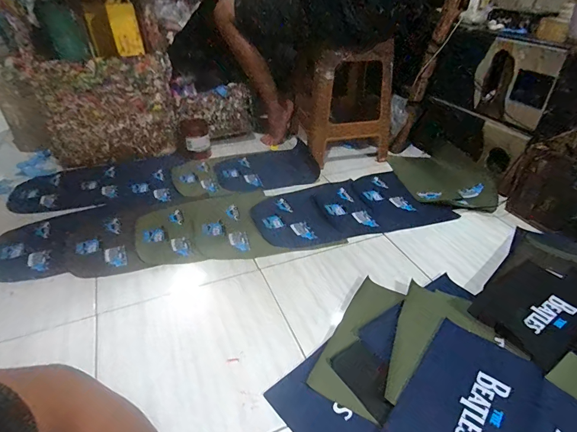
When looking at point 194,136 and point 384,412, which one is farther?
point 194,136

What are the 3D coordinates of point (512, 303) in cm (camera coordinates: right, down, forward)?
(55.6, 21.7, 88.7)

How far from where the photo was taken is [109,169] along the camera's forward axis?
146.7 cm

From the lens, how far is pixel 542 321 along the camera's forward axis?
851mm

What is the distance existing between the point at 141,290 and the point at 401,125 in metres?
1.229

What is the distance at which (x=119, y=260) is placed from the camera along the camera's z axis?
1.012 meters

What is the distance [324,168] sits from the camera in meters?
1.464

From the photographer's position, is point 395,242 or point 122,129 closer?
point 395,242

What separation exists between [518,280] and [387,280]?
1.141 feet

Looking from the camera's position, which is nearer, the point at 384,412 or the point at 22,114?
the point at 384,412

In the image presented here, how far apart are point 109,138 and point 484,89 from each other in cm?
149.6

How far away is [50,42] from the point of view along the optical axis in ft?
4.580

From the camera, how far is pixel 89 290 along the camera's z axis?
93.5cm

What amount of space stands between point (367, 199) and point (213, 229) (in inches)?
22.00

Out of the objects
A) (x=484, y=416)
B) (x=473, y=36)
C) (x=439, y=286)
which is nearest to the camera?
(x=484, y=416)

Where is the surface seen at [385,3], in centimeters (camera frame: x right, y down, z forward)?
(37.9, -82.9, 139.3)

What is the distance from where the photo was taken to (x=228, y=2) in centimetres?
137.5

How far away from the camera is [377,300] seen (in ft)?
2.869

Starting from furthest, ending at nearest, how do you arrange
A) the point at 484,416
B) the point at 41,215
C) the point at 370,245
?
the point at 41,215 > the point at 370,245 > the point at 484,416

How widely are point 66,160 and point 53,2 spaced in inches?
23.05

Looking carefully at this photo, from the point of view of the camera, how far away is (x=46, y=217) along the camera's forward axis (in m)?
1.227

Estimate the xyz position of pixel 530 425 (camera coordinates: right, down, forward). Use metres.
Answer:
(0.437, 0.379, 0.646)

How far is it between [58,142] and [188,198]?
628 mm
